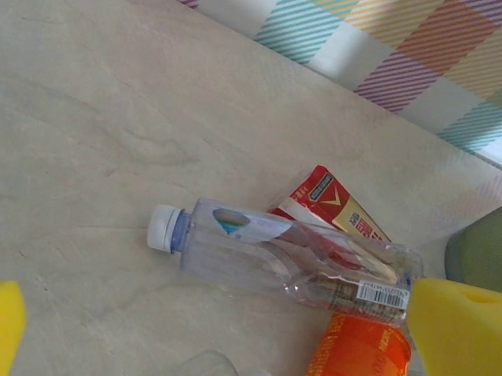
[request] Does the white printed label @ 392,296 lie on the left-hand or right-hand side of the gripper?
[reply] right
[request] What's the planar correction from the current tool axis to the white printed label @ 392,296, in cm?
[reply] It's 10.8 cm to the right and 10.5 cm down.
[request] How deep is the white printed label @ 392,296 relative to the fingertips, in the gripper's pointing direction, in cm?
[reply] The white printed label @ 392,296: 10.1 cm.
